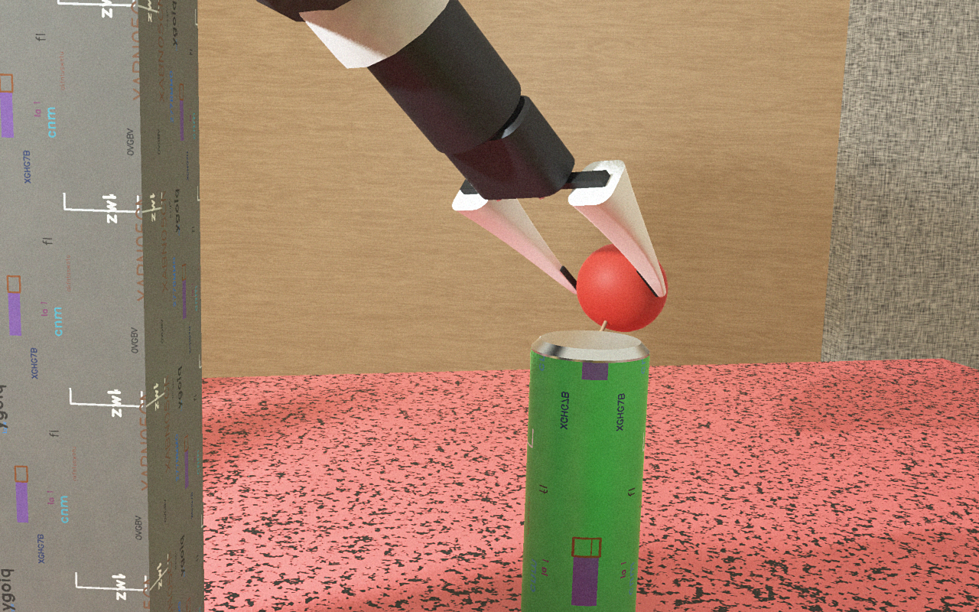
Which is closer to where the photo was taken from, pixel x=401, y=344 or pixel x=569, y=506?

pixel x=569, y=506

Which is closer: pixel x=17, y=522, the can at x=584, y=472?

pixel x=17, y=522

Which of these is closer to the viewer: pixel x=616, y=307 or pixel x=603, y=133?

pixel x=616, y=307

Judging from the image, how far is pixel x=616, y=307 from the can at x=584, y=472? (in mm) Just the number.

236

